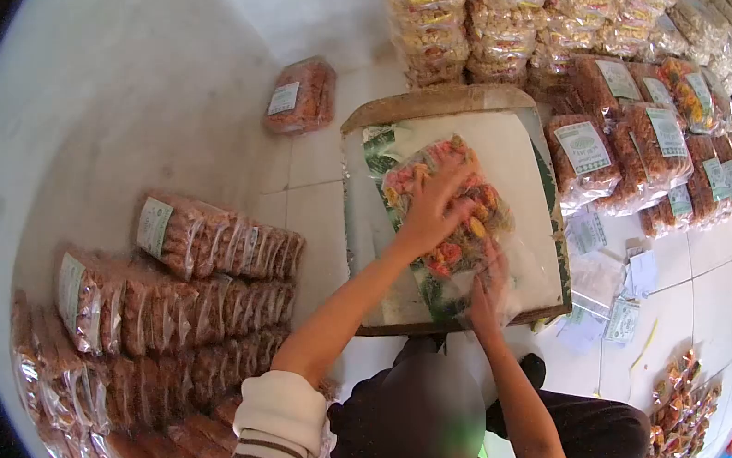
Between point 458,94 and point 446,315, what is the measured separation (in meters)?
0.382

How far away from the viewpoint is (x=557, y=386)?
488 millimetres

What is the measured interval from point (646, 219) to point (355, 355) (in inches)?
33.36

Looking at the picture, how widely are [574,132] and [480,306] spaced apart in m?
0.375

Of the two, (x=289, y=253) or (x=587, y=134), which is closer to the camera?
(x=587, y=134)

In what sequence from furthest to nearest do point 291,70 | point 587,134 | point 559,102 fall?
1. point 291,70
2. point 559,102
3. point 587,134

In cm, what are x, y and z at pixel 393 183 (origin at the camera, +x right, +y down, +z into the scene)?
(4.6, -7.4, 46.3)

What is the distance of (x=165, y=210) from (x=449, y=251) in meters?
0.478

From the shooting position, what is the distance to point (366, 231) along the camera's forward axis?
0.501 m

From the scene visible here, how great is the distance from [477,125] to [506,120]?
0.058m

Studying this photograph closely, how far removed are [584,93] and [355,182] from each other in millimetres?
559

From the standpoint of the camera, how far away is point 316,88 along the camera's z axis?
748 mm

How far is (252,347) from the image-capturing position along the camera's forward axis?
54.5 centimetres

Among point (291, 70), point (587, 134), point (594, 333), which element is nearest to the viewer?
point (587, 134)

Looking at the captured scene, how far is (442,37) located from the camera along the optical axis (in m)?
0.461

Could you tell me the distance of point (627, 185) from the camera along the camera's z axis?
37.4 centimetres

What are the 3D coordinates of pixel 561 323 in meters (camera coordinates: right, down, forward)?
(0.442, 0.224, 0.511)

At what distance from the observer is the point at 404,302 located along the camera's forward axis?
47.0 centimetres

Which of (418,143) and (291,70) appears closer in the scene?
(418,143)

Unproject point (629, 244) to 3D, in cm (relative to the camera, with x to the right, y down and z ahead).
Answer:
(66.5, 4.6, 48.4)

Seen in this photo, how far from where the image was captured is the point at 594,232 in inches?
20.60

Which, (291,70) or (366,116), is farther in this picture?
(291,70)

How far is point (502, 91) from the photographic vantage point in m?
0.420
